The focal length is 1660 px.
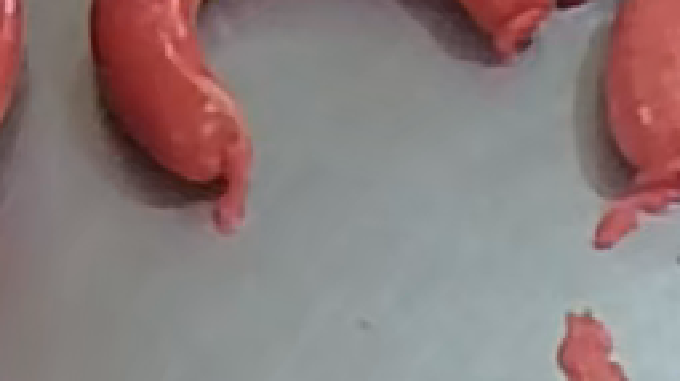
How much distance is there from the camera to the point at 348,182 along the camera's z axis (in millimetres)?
601

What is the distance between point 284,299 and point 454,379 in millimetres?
65

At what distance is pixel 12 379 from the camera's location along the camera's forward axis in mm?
545

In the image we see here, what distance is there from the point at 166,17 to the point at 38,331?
0.123m

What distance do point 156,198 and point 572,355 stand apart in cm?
15.7

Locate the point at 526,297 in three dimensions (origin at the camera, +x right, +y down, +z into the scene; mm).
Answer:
(64, 37, 570)

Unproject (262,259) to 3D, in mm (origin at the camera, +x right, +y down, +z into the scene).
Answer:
(-27, 24, 578)

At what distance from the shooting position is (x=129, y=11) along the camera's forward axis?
0.597 metres

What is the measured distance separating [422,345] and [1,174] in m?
0.164

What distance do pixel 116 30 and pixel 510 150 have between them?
15.0 centimetres

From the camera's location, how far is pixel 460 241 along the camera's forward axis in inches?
23.02

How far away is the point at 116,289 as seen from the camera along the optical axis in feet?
1.865

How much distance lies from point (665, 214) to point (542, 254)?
4.7 cm

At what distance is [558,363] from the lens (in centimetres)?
55.3

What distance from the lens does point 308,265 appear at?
579 millimetres

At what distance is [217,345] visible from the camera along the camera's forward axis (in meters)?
0.555

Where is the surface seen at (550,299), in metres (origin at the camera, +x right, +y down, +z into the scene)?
(0.072, 0.037, 0.569)

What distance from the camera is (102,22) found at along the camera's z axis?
60.1 centimetres
